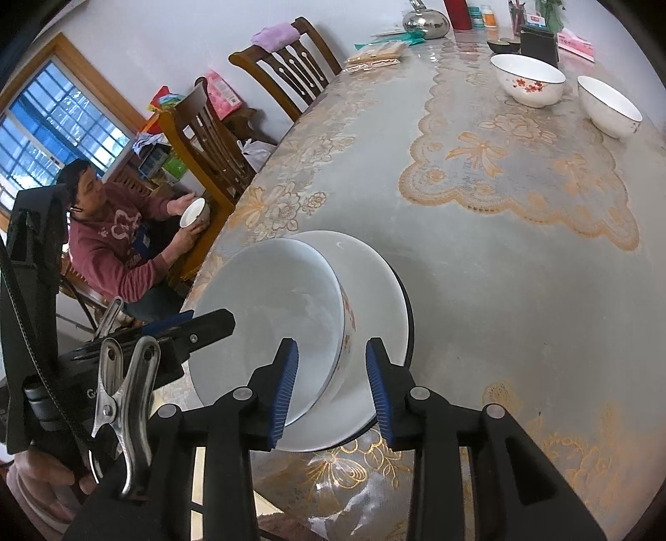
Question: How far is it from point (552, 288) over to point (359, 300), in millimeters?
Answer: 166

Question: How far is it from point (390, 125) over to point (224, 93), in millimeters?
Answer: 1561

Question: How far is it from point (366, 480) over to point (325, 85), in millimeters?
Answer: 1223

